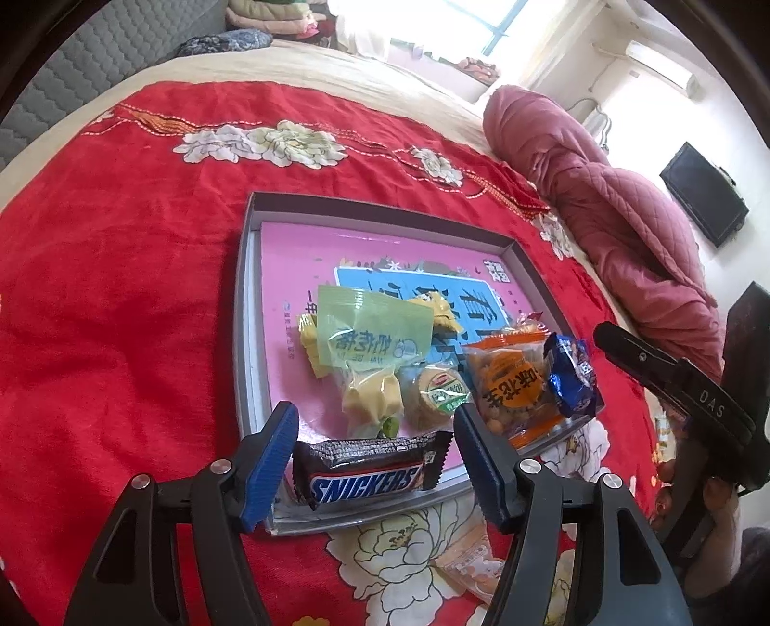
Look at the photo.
Measured across, the green packet at pixel (371, 332) comes to 4 centimetres.
The camera's distance to the orange peanut packet at pixel (513, 385) comes out to 19 centimetres.
The small round cake at pixel (436, 393) and the loose pale snack packet at pixel (469, 564) are 11 centimetres apart.
Straight-line distance, the orange peanut packet at pixel (513, 385) to the green packet at pixel (371, 332): 11 centimetres.
